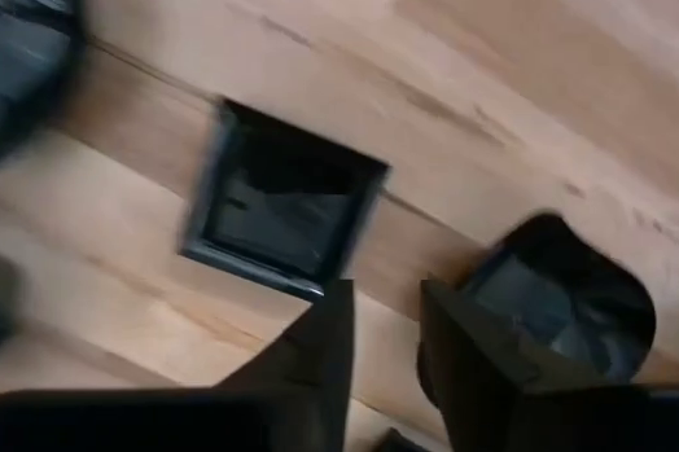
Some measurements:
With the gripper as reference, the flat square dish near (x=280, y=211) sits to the left.
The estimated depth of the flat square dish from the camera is 16.2 centimeters.
